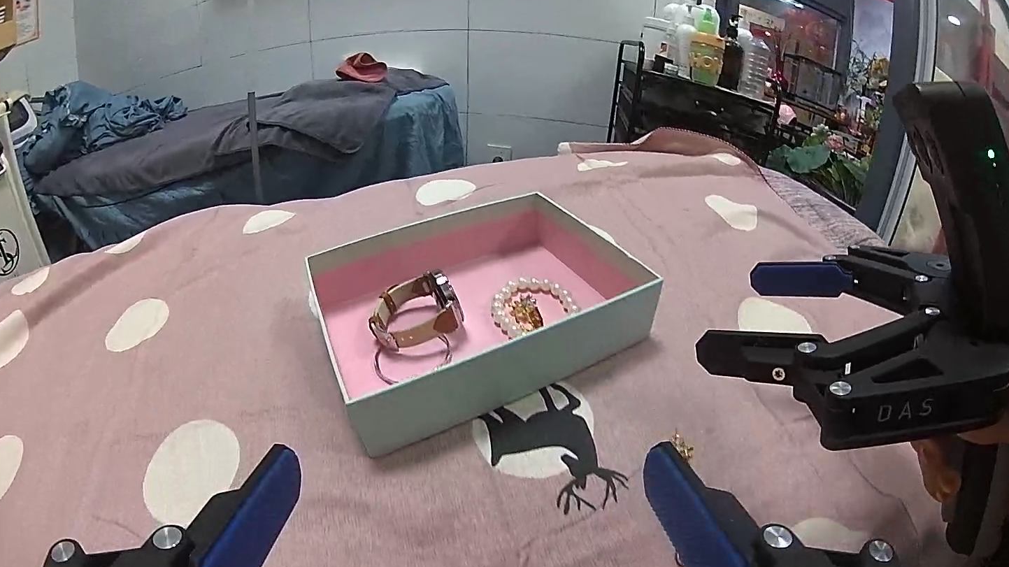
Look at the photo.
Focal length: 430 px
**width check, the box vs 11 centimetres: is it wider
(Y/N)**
Y.

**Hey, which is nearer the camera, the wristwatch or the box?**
wristwatch

